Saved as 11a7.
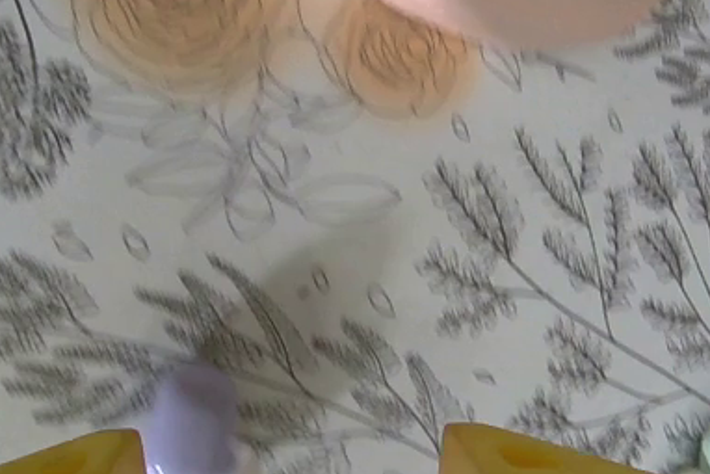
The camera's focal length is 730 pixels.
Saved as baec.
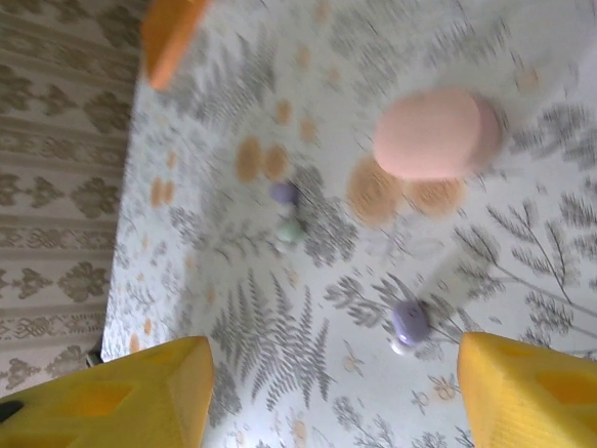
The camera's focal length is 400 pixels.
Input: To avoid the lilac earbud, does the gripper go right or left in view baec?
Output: left
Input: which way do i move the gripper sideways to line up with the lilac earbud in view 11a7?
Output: left
